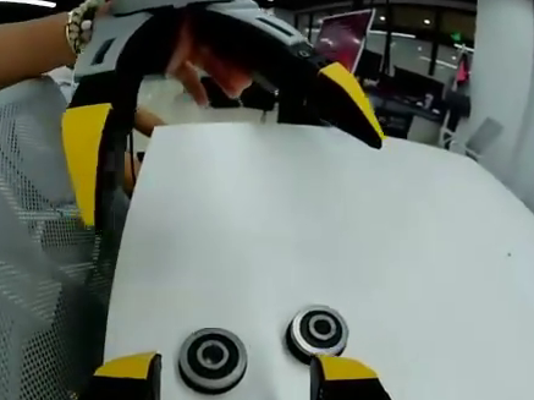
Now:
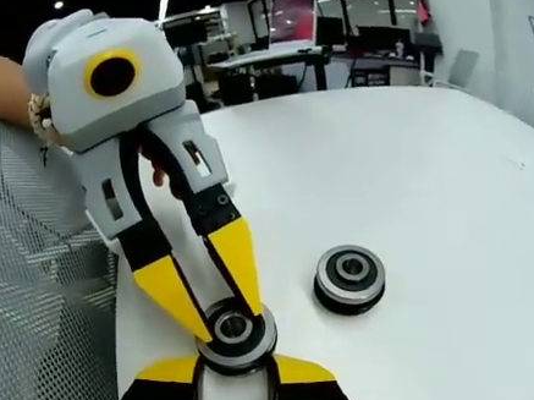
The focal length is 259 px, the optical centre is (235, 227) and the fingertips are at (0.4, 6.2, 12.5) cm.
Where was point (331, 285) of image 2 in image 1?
[301, 338]
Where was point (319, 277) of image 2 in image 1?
[292, 327]
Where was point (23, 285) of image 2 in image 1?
[27, 269]
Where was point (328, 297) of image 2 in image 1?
[295, 347]
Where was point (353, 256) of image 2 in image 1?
[326, 317]
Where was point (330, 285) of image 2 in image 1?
[300, 338]
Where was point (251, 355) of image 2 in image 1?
[223, 381]
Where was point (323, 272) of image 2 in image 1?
[297, 324]
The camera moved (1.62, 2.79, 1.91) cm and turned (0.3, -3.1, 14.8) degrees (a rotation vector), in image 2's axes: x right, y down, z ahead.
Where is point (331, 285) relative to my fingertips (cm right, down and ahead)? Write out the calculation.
In image 1: (301, 338)
Lens distortion: too large to triangulate
Depth ~ 13.4 cm
Right of the camera ~ 5.4 cm
Down from the camera ~ 3.2 cm
Offset = (right, down, depth) - fingertips = (5.4, 3.2, 13.4) - (0.4, 6.2, 12.5) = (5.0, -3.0, 0.9) cm
If I closed now, would that point be between the fingertips? no
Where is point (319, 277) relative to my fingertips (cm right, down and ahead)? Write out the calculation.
In image 1: (292, 327)
Lens distortion: too large to triangulate
Depth ~ 14.1 cm
Right of the camera ~ 4.8 cm
Down from the camera ~ 2.9 cm
Offset = (right, down, depth) - fingertips = (4.8, 2.9, 14.1) - (0.4, 6.2, 12.5) = (4.4, -3.3, 1.6) cm
If I closed now, would that point be between the fingertips? no
